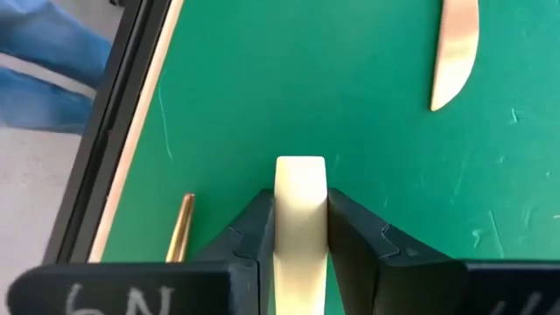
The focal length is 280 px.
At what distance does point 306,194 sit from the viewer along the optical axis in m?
0.10

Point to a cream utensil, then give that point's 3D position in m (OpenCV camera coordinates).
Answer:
[299,210], at (0.007, 0.017, 0.095)

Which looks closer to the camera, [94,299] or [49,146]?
[94,299]

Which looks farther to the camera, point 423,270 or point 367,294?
point 367,294

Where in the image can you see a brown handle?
(179, 229)

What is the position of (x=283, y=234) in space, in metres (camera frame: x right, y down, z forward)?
(0.001, 0.025, 0.093)

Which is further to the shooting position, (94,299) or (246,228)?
(246,228)

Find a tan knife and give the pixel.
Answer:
[457, 45]

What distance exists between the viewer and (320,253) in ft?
0.31

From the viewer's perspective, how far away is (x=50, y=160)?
91.2 cm

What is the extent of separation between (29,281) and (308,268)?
0.07 m

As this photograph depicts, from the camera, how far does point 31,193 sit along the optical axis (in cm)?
91.7

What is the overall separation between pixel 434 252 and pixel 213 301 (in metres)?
0.05

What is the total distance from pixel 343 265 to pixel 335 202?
0.02 metres

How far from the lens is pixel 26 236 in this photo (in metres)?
0.92

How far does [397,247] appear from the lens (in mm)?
65

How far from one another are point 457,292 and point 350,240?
3.9 cm

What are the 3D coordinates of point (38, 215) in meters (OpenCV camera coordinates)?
(-0.783, 0.188, 0.917)

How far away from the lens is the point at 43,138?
0.91 metres

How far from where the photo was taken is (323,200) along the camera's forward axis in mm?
96
